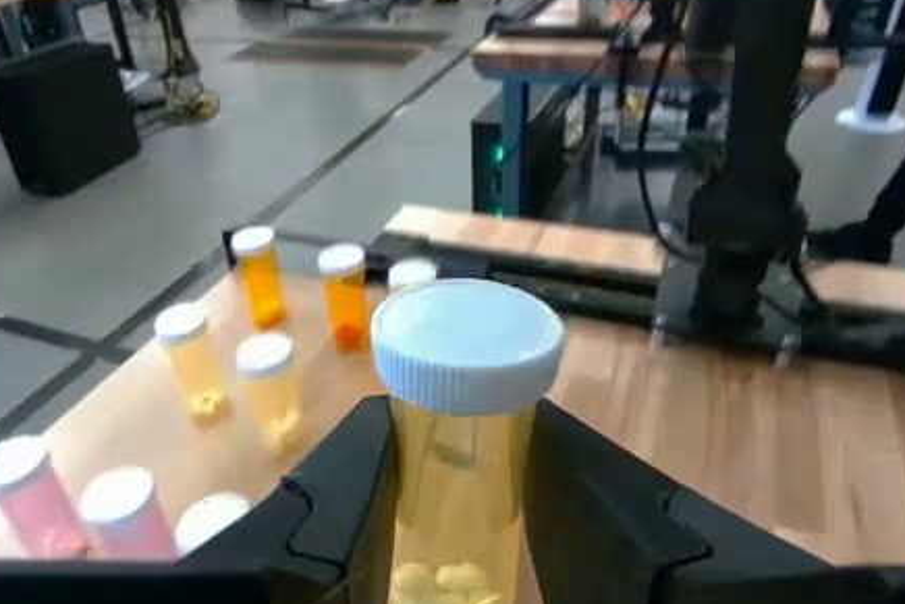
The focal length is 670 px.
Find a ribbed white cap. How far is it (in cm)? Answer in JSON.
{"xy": [465, 333], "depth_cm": 9.2}
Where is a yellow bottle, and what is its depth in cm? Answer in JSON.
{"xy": [183, 320], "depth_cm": 34.8}
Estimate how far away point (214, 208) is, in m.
2.886
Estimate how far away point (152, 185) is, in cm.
314.6
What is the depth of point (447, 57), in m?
4.486
